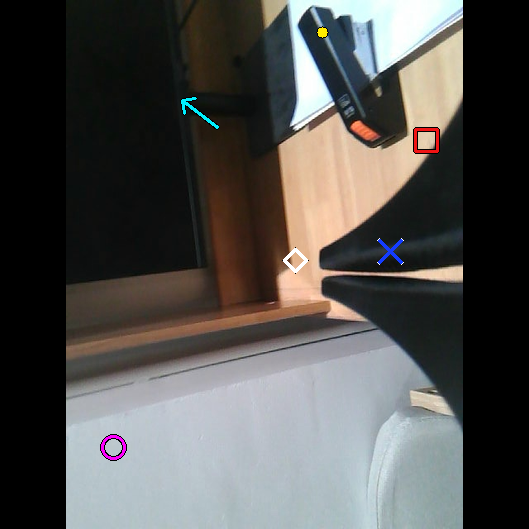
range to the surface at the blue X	79 millimeters.
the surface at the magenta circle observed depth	447 millimeters.
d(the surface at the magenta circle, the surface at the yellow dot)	477 millimeters.
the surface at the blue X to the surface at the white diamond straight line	549 millimeters.
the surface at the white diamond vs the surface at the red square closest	The surface at the red square.
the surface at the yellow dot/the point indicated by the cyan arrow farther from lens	The point indicated by the cyan arrow.
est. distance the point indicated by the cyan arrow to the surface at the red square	328 millimeters.
